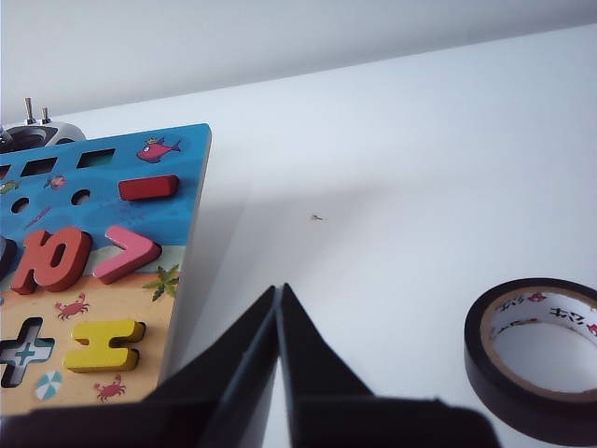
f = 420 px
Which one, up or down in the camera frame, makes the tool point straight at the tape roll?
Down.

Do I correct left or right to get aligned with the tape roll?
Right.

